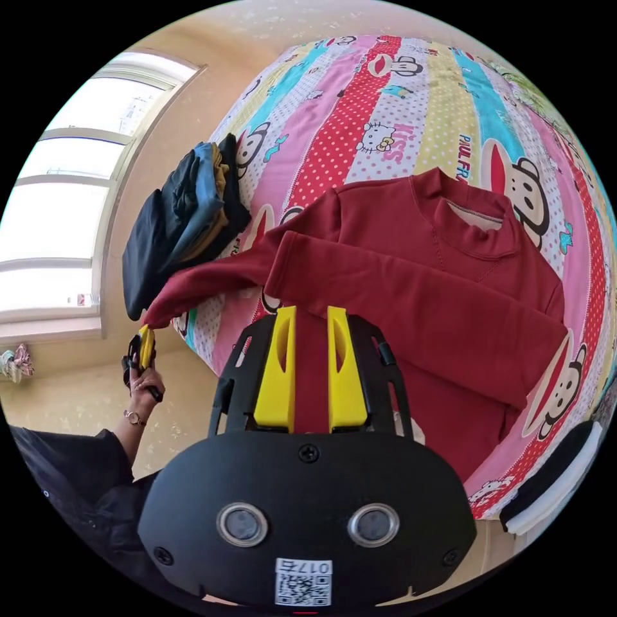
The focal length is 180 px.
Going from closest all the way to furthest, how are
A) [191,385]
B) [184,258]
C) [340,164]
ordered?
[340,164], [184,258], [191,385]

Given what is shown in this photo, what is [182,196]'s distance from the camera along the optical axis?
0.30m

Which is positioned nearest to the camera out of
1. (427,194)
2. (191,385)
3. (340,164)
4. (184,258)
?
(427,194)

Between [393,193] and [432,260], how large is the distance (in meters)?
0.12

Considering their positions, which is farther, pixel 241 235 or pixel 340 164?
pixel 241 235

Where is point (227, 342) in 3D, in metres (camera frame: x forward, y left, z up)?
(0.429, 0.205, -0.073)

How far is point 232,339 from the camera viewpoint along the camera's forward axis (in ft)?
1.37

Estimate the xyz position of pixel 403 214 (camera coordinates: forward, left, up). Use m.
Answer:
(0.230, -0.147, 0.153)

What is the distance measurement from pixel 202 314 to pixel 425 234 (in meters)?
0.57

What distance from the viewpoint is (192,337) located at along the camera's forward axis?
51.6 centimetres

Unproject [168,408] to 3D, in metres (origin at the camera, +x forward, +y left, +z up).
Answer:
(0.842, 0.886, -0.599)

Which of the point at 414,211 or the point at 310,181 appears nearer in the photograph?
the point at 414,211

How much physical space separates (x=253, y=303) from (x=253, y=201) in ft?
0.84

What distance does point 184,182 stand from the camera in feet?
1.00

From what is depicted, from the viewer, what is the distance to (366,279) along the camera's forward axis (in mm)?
241

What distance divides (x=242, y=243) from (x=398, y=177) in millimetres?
367

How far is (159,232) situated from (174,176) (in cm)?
19.8

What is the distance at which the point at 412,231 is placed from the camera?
0.23m

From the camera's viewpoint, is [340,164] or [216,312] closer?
[340,164]

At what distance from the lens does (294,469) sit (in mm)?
40

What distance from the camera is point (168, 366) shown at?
121.7 centimetres

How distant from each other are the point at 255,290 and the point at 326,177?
0.28m

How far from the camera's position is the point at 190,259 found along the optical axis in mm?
419
